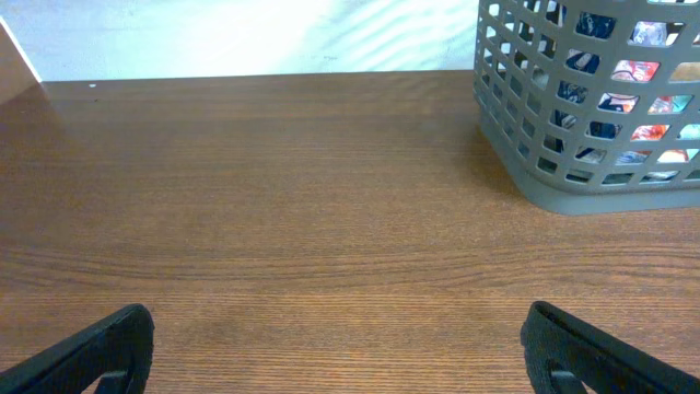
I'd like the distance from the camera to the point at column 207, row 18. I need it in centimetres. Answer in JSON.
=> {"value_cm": 54.5}
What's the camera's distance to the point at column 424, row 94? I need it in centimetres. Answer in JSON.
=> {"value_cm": 52.4}
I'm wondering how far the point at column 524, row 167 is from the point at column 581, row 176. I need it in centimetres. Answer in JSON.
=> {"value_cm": 5.0}
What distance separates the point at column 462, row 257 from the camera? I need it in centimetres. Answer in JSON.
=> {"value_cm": 29.7}
